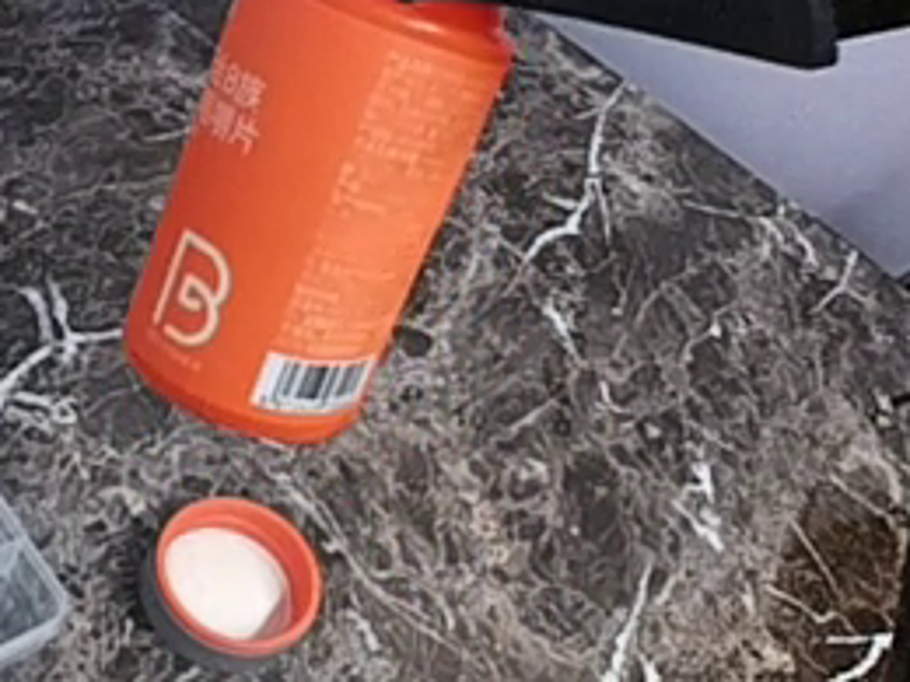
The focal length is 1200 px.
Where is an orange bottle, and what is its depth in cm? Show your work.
Pixel: (348, 103)
Opposite edges: (196, 119), (438, 221)
Apparent size = √((438 − 196)² + (221 − 119)²) = 263 px
Actual size ≈ 4.9 cm
Depth = focal length × actual size / apparent size = 1200 × 4.9 / 263 = 22.4 cm
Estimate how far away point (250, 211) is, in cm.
21.5
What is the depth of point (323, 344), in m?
0.222
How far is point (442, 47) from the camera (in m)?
0.204
